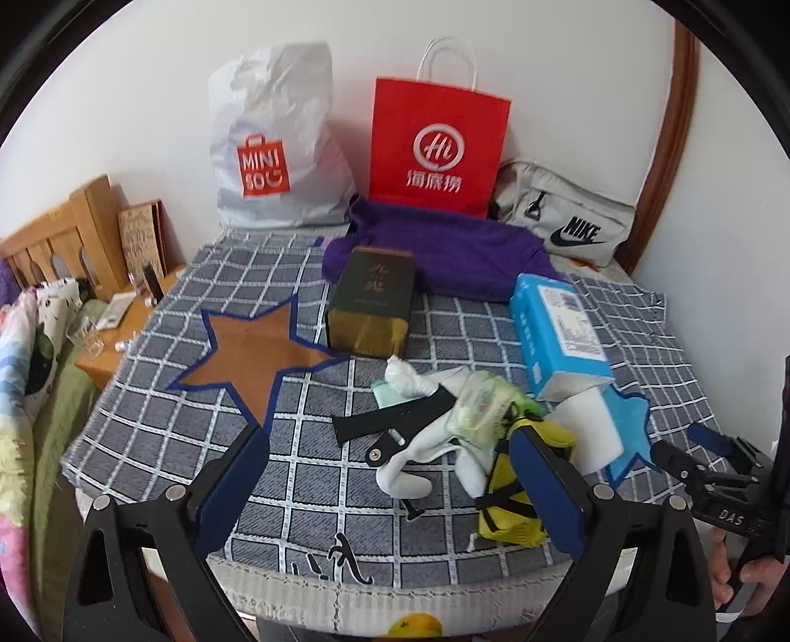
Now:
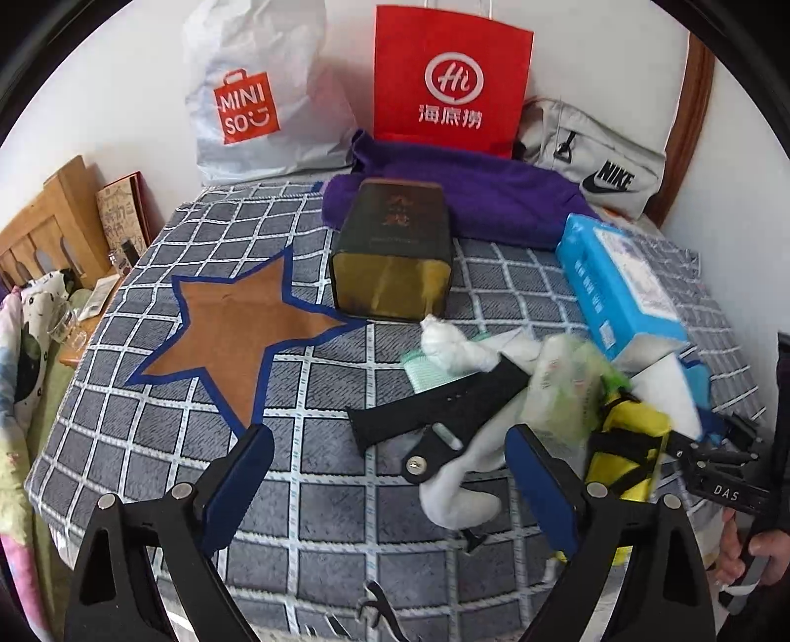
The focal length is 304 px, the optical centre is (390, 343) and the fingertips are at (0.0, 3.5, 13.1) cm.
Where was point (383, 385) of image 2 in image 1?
[358, 402]
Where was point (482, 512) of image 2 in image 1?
[418, 490]
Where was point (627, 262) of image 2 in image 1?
[563, 313]
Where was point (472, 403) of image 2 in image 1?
[416, 416]
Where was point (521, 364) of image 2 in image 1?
[453, 392]
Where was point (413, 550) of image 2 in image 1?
[370, 513]
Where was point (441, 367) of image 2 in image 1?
[396, 391]
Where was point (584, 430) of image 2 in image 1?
[494, 438]
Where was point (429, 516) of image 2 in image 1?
[382, 489]
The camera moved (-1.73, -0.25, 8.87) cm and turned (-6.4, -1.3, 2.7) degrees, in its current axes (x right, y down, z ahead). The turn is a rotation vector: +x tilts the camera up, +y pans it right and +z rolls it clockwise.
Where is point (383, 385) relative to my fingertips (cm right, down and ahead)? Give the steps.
Match in image 1: (358, 402)
Lens distortion: small
Without the rotation = (358, 402) rotated by (6.4, 1.3, -2.7) degrees = (367, 369)
Parallax in x = 367 - 383 = -16 px
Pixels from centre = 367 - 390 = -23 px
Depth = (focal length * move right - pixels from centre * move ahead) / parallax = (304 * (-1.73) - (-23) * 8.87) / (-16) = (-525.92 - (-204.01)) / (-16) = -321.91 / (-16) = 20.1 cm
Right of the camera = (x - centre x) * depth / focal length = (383 - 390) * 20.1 / 304 = -0.5 cm
Down from the camera = (y - centre y) * depth / focal length = (385 - 343) * 20.1 / 304 = 2.8 cm
Offset = (right, down, depth) - fingertips = (-0.5, 2.8, 20.1) - (0.0, 3.5, 13.1) = (-0.5, -0.7, 7.0) cm
Between the fingers? no
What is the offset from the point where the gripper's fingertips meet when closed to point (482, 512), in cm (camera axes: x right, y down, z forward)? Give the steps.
Match in image 1: (418, 490)
Lens distortion: too large to triangulate
Estimated depth ≈ 13.7 cm
Right of the camera ≈ 4.9 cm
Down from the camera ≈ 8.9 cm
Offset = (right, down, depth) - fingertips = (4.9, 8.9, 13.7) - (0.0, 3.5, 13.1) = (4.9, 5.4, 0.6) cm
Between the fingers? no
